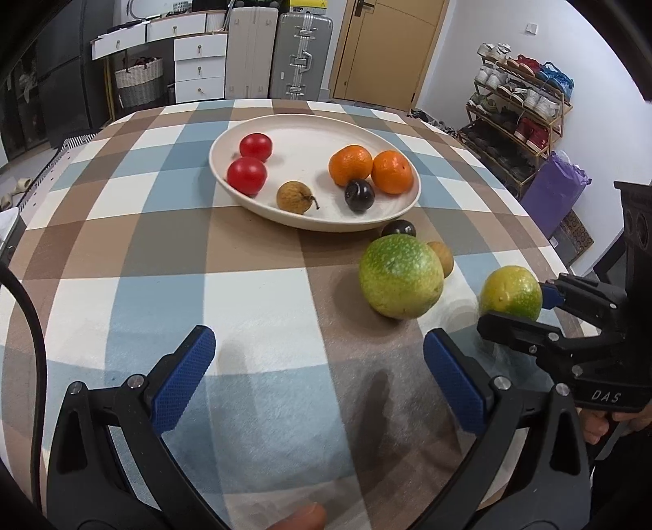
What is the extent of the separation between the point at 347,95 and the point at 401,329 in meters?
2.586

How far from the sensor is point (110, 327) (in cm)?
12.0

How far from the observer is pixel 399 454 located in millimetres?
107

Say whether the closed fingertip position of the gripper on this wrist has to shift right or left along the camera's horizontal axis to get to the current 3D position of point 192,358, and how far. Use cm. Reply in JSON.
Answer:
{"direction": "left", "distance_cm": 5.0}

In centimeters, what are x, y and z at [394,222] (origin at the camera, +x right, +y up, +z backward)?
(6.3, 2.8, -20.0)

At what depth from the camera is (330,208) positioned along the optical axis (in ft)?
0.740

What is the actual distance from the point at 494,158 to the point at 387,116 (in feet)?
4.670

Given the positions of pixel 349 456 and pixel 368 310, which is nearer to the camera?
pixel 349 456

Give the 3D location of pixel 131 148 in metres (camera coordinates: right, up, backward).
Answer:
(-0.265, 0.152, -0.256)

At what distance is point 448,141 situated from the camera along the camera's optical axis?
0.466 metres

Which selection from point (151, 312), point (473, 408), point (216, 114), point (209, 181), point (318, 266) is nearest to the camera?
point (473, 408)

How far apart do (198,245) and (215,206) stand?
0.048m

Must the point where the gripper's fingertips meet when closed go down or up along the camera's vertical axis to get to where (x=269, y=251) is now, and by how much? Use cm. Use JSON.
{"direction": "up", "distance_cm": 3.8}

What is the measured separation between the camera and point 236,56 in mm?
1227

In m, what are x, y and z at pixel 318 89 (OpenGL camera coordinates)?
(-0.004, 1.221, -1.548)

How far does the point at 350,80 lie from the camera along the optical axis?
6.574ft

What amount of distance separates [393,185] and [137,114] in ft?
1.628

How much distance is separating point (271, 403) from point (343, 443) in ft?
0.154

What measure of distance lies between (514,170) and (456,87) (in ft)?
3.784

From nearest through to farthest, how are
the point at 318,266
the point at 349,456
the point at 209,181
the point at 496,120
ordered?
the point at 349,456, the point at 318,266, the point at 209,181, the point at 496,120

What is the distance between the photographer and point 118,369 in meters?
0.106

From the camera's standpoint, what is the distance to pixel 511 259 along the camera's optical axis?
241 millimetres

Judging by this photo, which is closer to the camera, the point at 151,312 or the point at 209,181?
the point at 151,312

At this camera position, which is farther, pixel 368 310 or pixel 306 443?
pixel 368 310

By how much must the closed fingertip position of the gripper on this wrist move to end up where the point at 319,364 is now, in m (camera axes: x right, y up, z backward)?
(0.000, -0.030, -0.009)

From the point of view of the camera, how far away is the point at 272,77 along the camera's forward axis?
1423 mm

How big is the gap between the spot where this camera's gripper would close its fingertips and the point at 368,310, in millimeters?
52
